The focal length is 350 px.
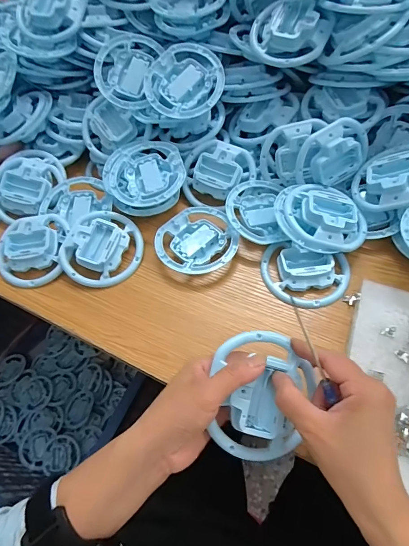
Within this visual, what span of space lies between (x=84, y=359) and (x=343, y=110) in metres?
0.95

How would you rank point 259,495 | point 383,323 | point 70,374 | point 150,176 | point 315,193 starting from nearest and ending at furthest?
1. point 383,323
2. point 315,193
3. point 150,176
4. point 259,495
5. point 70,374

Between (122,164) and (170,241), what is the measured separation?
0.429ft

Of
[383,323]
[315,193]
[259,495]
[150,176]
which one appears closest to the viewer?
[383,323]

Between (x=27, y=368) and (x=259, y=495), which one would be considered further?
(x=27, y=368)

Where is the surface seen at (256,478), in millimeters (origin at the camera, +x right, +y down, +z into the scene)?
(137, 541, 910)

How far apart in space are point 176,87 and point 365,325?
15.02 inches

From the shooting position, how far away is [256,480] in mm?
908

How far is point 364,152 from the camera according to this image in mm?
456

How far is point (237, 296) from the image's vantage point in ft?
1.36

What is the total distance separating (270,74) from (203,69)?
104 mm

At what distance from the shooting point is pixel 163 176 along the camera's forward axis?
462mm

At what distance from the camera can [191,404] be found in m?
0.26

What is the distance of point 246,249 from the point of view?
1.523 feet

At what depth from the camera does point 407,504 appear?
0.22m

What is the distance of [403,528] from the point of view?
0.21 m

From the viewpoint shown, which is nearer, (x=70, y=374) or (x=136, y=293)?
(x=136, y=293)

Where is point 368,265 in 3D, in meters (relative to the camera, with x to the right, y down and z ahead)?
(0.201, -0.010, 0.423)

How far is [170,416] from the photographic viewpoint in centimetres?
25.8

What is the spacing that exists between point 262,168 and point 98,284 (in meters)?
0.27

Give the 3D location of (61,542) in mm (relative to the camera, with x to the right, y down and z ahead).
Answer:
(-100, 188, 241)

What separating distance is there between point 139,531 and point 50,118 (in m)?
0.58

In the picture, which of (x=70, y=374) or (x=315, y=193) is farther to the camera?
(x=70, y=374)
